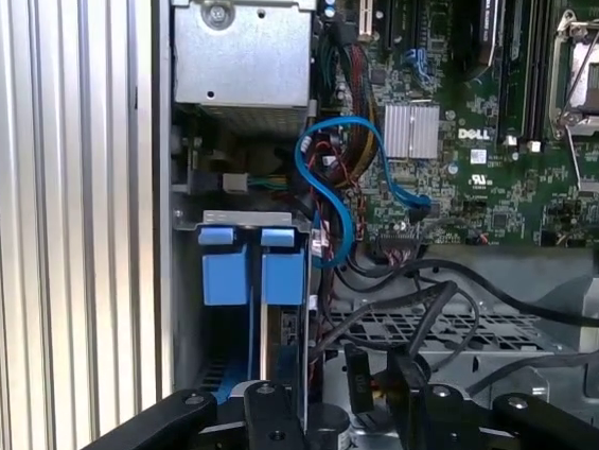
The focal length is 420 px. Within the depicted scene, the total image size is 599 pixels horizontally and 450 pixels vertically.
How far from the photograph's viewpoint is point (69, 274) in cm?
36.0

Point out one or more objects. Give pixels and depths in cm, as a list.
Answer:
- white printed brand word (479, 134): 34.5 cm
- finned heat sink (412, 132): 33.7 cm
- motherboard (520, 184): 35.1 cm

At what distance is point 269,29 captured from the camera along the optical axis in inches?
7.62

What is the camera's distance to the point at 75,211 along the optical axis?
14.05 inches

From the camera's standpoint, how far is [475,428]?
93mm

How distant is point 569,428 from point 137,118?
13.96 inches

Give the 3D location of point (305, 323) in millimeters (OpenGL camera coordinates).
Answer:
(3, -53, -225)

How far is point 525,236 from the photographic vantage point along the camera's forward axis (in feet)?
1.169

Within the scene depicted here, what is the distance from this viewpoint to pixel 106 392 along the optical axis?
0.367 meters

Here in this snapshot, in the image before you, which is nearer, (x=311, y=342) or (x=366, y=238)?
(x=311, y=342)

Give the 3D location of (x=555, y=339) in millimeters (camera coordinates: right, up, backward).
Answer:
(188, -84, -301)

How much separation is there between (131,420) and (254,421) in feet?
0.096

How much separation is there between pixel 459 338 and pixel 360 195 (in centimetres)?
13.3

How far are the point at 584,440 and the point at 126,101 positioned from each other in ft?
1.200

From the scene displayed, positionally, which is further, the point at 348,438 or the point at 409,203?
the point at 409,203

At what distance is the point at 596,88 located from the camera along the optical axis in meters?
0.342

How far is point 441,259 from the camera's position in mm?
365

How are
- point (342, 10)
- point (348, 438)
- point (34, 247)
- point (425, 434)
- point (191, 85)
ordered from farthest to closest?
point (34, 247) → point (342, 10) → point (348, 438) → point (191, 85) → point (425, 434)
